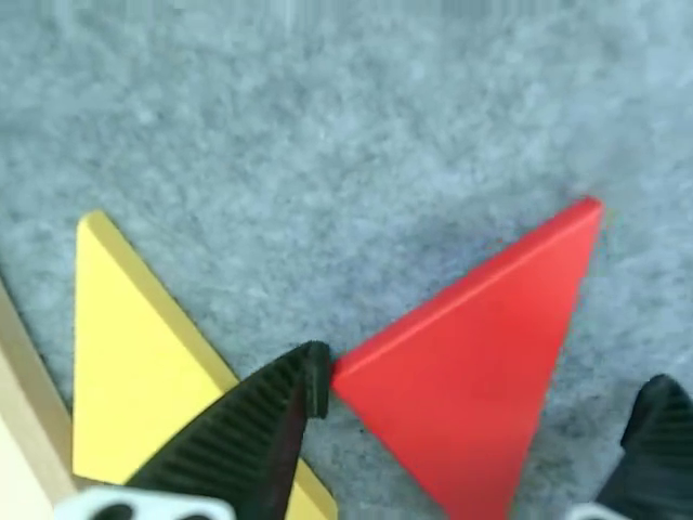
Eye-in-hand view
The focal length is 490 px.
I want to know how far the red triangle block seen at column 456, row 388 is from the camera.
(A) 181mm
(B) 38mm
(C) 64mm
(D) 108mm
(D)
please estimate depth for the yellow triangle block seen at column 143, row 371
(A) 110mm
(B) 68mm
(A)
